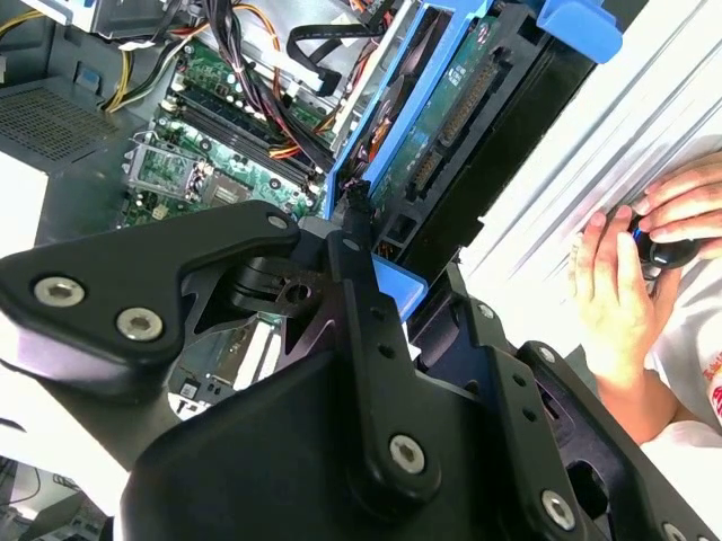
Seen from the camera, pixel (345,79) lies at a depth of 40.5 cm.
From the look of it, pixel (555,466) is 7.5 cm from the camera.
In this photo, of pixel (544,42) and pixel (121,299), the one closer to the camera is pixel (121,299).
